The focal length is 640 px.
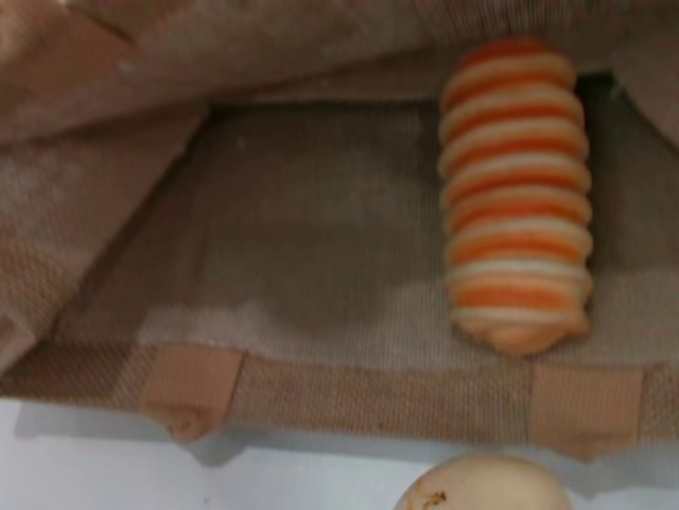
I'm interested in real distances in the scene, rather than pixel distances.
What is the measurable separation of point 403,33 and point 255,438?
0.195 metres

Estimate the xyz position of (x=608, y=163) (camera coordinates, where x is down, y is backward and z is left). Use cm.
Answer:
(-4.5, -31.5, -12.7)

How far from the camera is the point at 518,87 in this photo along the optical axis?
0.283 m

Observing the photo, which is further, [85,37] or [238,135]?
[238,135]

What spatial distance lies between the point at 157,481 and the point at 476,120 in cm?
21.5

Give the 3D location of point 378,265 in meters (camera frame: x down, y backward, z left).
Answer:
(0.004, -0.313, -0.015)

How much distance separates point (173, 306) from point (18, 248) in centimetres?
7.5

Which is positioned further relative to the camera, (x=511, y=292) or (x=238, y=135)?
(x=238, y=135)

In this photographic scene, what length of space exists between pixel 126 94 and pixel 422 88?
0.146 m

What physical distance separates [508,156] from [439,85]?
77 mm

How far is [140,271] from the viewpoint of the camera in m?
0.321

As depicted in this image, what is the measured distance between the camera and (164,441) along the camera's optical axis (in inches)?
11.80

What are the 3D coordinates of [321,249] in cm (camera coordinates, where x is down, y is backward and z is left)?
(-0.4, -32.1, 1.2)

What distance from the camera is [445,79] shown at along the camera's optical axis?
0.328 metres

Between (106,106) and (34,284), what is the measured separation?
0.082 meters

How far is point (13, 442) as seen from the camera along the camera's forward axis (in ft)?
1.017

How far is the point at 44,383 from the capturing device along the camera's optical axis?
28.7 cm

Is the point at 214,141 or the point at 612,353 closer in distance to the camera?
the point at 612,353

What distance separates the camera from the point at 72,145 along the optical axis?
0.915 ft

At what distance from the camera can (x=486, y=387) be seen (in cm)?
26.7

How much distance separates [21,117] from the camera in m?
0.258
